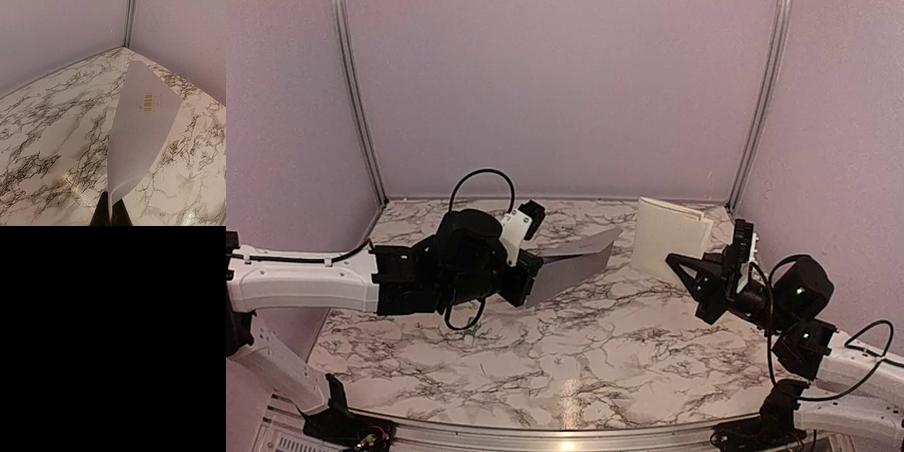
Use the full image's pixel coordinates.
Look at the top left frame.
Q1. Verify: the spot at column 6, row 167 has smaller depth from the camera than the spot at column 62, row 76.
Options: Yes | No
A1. Yes

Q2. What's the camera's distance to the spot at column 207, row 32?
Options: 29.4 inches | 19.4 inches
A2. 19.4 inches

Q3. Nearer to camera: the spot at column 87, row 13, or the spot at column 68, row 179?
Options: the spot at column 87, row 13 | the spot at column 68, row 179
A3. the spot at column 68, row 179

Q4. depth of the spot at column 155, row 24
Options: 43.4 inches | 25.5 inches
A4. 25.5 inches

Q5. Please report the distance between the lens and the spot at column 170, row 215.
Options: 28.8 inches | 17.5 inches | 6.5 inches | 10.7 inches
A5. 10.7 inches

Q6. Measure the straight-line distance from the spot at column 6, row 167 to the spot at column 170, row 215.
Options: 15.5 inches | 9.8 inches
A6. 15.5 inches

